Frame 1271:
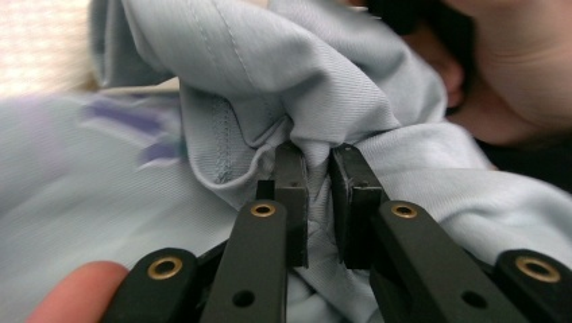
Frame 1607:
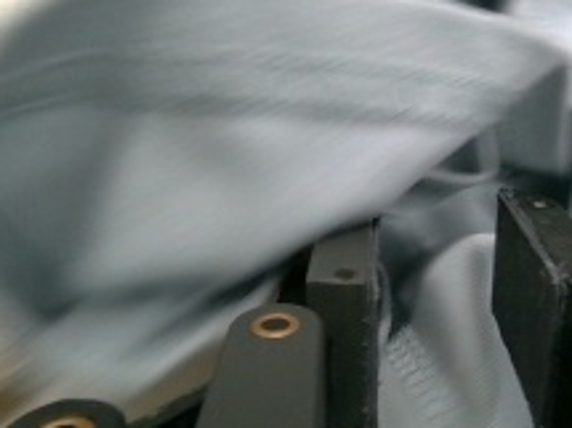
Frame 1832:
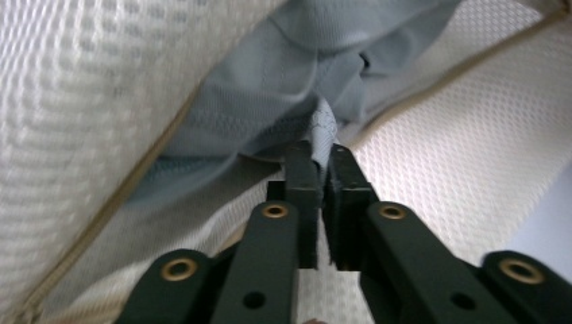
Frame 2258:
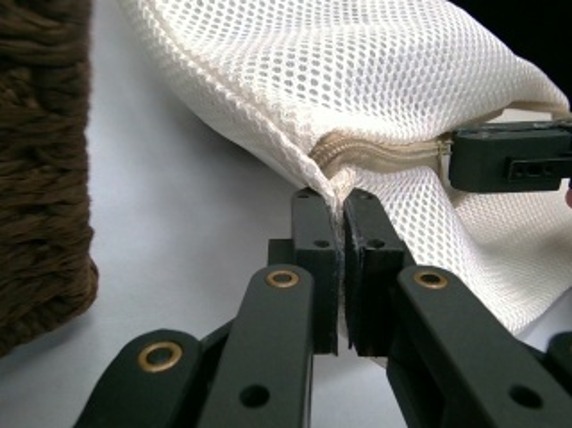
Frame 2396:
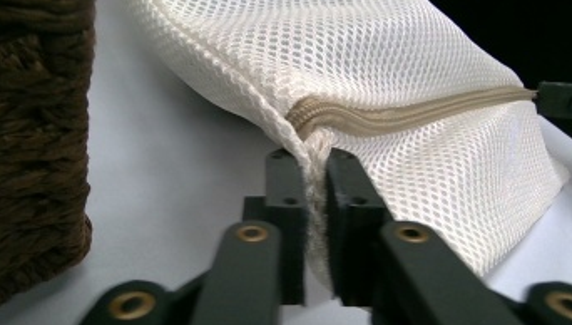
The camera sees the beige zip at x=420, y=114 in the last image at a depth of 166 millimetres.
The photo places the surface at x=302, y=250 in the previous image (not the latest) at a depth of 79 millimetres.
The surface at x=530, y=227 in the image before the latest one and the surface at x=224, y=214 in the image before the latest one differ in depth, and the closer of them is the surface at x=224, y=214 in the image before the latest one.
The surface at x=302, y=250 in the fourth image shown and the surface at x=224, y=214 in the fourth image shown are 75 millimetres apart.
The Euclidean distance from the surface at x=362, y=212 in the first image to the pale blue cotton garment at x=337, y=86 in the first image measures 41 millimetres.
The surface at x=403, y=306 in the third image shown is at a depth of 53 millimetres.
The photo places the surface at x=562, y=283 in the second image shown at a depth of 68 millimetres.
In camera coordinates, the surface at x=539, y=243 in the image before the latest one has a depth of 195 millimetres.
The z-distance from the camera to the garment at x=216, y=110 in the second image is 87 millimetres.
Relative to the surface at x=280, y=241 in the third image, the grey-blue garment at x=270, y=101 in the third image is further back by 51 millimetres.
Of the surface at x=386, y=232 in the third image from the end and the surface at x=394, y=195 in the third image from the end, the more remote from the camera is the surface at x=394, y=195 in the third image from the end.
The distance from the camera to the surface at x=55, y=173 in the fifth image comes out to 71 millimetres.
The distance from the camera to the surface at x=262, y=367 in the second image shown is 65 millimetres.
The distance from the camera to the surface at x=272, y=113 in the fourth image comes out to 106 millimetres.
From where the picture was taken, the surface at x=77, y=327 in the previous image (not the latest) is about 106 millimetres away.
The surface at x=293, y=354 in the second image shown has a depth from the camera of 66 millimetres.
